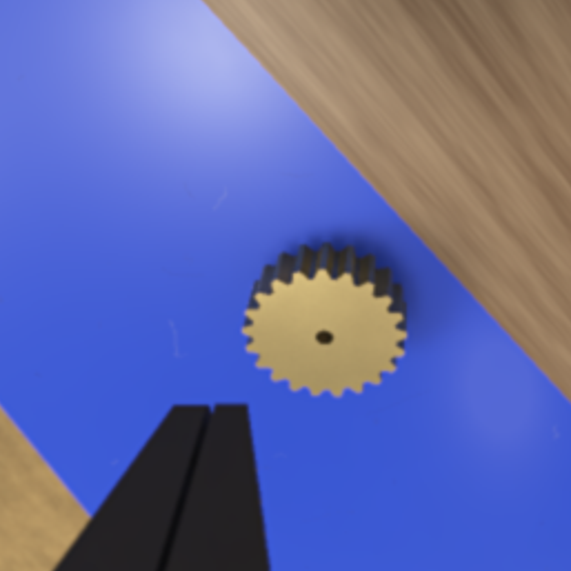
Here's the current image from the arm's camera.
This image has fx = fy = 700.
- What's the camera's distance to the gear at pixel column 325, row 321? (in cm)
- roughly 20.8 centimetres
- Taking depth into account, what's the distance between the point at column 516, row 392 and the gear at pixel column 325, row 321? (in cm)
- roughly 7.7 centimetres
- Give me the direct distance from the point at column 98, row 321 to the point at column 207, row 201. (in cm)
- roughly 6.2 centimetres
